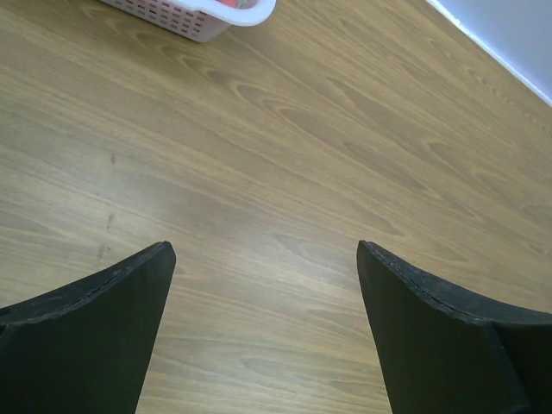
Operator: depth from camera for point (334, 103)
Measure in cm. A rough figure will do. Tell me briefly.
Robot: From where the picture was taken, point (334, 103) is about 44 centimetres away.
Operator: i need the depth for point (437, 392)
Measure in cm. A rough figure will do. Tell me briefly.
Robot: The distance between the lens and point (437, 392) is 8 centimetres.
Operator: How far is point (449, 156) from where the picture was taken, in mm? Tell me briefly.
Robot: The range from the camera to point (449, 156) is 521 millimetres.
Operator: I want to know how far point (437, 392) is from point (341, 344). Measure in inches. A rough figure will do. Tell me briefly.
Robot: A string stretched from point (437, 392) to point (341, 344) would measure 14 inches.
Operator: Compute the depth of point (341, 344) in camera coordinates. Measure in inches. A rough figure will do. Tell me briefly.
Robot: Seen from the camera, point (341, 344) lies at a depth of 16 inches.
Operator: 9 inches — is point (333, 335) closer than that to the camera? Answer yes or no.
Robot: No
